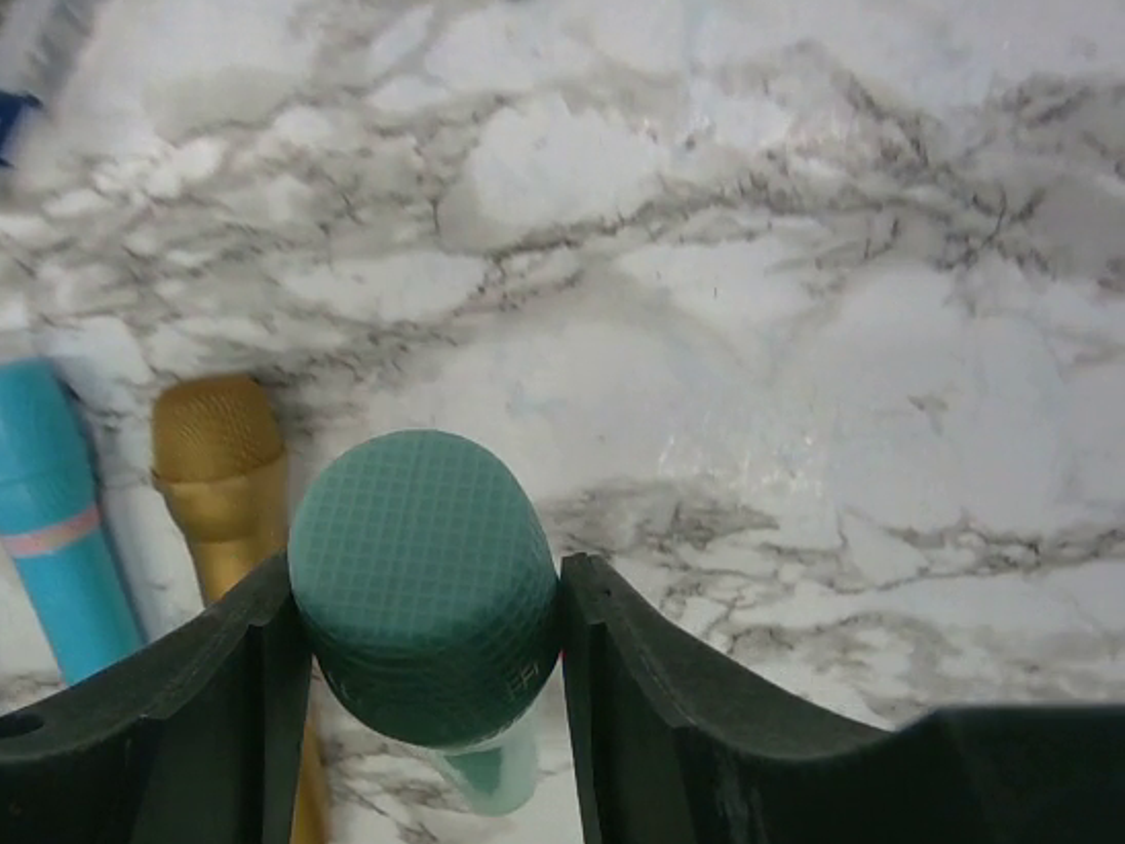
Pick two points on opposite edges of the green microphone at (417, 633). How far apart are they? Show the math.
True span ~ 3.9 cm
Endpoints: (321, 667), (555, 585)
Span in the image = sqrt((555 - 321)**2 + (667 - 585)**2) = 248 px
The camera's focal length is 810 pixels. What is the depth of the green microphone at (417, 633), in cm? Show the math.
Distance from the camera = focal length * true span / span in the image = 810 * 3.9 / 248 = 12.7 cm
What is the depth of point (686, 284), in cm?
28.3
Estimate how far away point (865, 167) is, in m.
0.26
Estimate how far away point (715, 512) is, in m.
0.31
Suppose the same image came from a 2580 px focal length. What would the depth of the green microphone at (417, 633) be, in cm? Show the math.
Distance from the camera = focal length * true span / span in the image = 2580 * 3.9 / 248 = 40.6 cm
